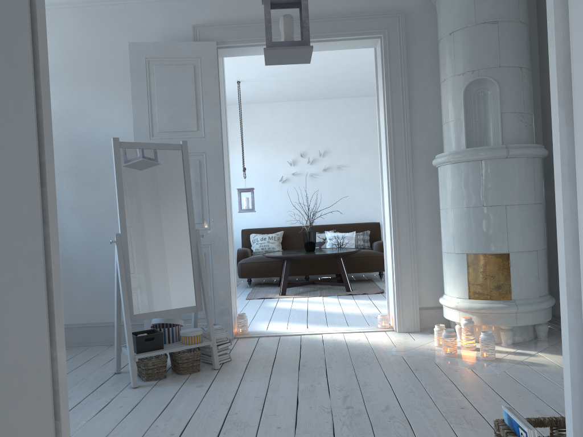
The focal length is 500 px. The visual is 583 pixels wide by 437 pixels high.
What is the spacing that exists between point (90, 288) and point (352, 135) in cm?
505

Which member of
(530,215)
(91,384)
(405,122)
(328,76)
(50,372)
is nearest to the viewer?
(50,372)

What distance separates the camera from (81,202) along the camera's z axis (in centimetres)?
408

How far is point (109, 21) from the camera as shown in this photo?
159 inches

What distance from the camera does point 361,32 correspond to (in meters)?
3.93

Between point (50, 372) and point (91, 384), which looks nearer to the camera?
point (50, 372)

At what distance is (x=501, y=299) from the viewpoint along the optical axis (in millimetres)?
3361

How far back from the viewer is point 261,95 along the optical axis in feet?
24.7

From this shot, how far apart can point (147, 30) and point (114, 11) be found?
0.31 meters

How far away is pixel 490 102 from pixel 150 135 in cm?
249

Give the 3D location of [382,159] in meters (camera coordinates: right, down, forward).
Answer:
(0.75, -0.57, 4.18)

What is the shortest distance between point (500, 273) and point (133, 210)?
242 cm

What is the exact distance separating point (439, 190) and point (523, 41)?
1.14m

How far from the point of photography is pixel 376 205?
7.95 meters

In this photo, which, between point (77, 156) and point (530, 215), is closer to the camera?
point (530, 215)

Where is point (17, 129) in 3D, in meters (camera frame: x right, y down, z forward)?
(-0.62, -0.22, 1.15)

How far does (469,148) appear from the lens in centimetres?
340

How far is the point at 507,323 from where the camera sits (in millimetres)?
3338

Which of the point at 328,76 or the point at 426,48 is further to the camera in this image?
the point at 328,76

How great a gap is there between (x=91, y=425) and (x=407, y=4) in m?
3.63

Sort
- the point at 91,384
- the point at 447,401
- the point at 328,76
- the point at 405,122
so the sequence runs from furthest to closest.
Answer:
the point at 328,76 → the point at 405,122 → the point at 91,384 → the point at 447,401

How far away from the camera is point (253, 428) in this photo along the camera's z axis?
2.27 meters

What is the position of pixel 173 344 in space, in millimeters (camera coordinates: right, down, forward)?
(-747, 739, 3193)
